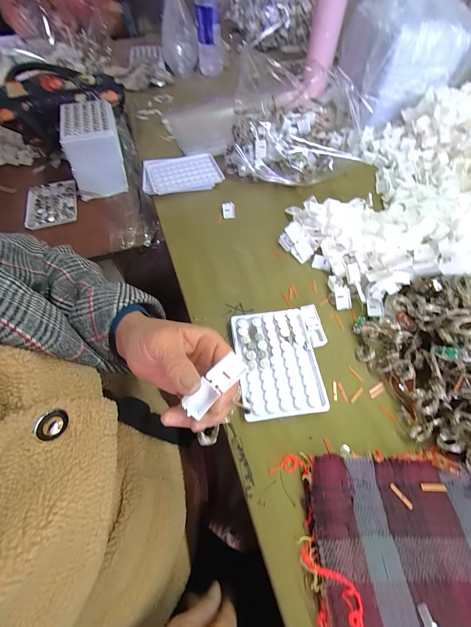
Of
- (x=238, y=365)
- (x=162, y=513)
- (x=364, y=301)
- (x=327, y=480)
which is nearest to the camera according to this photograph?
(x=238, y=365)

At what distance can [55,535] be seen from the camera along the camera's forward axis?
6.72 inches

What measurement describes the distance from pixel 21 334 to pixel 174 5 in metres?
0.96

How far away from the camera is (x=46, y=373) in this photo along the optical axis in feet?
0.77

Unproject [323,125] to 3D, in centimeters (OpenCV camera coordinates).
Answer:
(16.1, -34.3, 49.5)

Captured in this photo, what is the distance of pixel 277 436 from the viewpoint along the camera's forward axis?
0.29 m

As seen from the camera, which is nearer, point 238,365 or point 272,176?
point 238,365

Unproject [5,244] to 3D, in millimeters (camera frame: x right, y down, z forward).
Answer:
(-231, -69, 272)

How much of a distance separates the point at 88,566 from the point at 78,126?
630mm

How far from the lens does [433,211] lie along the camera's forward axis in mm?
361

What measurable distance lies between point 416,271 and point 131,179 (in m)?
0.56

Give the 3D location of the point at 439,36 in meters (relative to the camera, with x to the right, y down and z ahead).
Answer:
(0.345, -0.468, 0.458)

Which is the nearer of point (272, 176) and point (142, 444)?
point (142, 444)

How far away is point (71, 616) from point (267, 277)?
37.7 centimetres

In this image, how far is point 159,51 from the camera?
0.78 m

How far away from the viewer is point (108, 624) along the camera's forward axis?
262 millimetres

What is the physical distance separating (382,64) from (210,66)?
0.50 m

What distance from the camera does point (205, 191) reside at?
0.50 metres

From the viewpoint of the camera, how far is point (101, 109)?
0.52 metres

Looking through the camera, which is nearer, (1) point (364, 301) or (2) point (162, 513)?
(2) point (162, 513)

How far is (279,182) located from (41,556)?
543mm

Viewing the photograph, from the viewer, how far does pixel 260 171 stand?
48.2 cm

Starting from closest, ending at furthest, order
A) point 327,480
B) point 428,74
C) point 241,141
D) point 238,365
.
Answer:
point 238,365 < point 327,480 < point 241,141 < point 428,74
